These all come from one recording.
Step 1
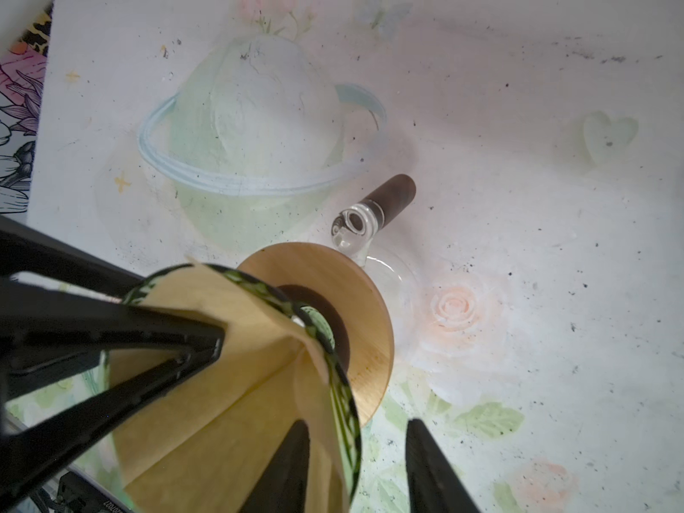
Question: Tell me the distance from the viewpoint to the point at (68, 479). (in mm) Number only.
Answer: 394

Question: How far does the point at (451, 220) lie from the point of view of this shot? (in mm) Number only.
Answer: 235

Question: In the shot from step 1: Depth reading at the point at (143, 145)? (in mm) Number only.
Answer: 338

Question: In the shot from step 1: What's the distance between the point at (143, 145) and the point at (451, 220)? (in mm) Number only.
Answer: 338

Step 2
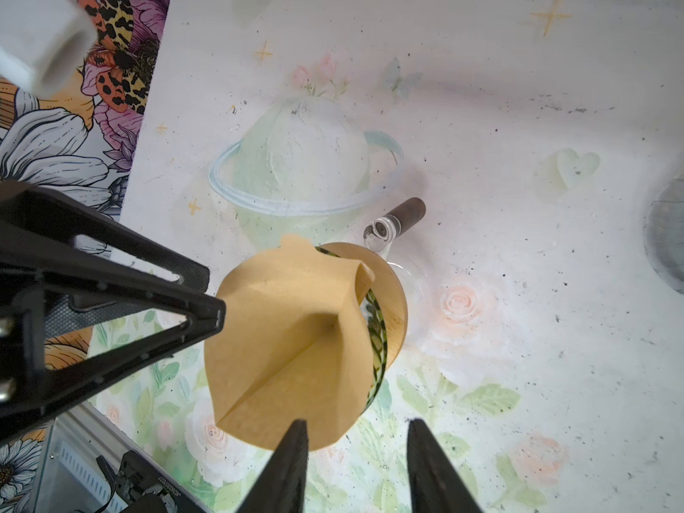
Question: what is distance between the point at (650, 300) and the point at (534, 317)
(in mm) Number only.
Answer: 88

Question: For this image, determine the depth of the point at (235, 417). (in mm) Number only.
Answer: 150

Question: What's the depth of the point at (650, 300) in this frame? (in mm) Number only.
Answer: 230

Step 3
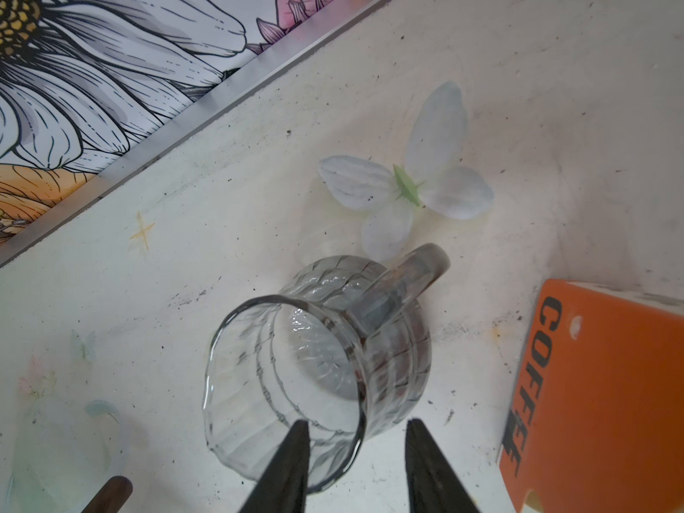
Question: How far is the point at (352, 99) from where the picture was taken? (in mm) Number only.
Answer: 211

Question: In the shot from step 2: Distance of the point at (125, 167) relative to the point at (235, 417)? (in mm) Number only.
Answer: 564

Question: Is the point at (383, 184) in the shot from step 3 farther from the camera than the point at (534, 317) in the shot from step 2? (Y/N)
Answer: N

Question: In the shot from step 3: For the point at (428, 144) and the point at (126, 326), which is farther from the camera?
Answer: point at (126, 326)

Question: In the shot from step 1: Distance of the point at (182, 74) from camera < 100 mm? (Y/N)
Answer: N

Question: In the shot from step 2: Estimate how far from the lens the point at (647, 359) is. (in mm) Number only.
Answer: 227

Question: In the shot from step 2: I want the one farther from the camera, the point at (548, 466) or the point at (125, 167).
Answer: point at (125, 167)

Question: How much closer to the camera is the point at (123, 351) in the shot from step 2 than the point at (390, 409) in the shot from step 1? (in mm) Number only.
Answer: 138

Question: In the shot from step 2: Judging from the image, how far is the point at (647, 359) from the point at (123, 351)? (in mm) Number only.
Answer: 368

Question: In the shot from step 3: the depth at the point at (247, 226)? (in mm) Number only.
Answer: 243

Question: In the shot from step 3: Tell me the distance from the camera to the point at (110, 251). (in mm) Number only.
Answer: 307

